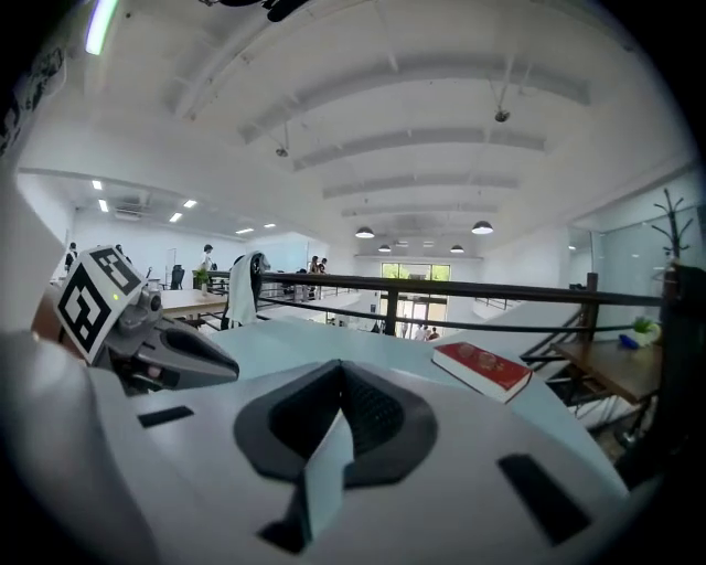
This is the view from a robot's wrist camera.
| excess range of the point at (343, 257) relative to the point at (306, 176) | 2.43 m |
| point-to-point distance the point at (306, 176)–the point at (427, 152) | 2.85 m |
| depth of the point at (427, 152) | 2.70 m |
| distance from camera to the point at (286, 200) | 3.61 m |
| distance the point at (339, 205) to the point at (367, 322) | 4.59 m |
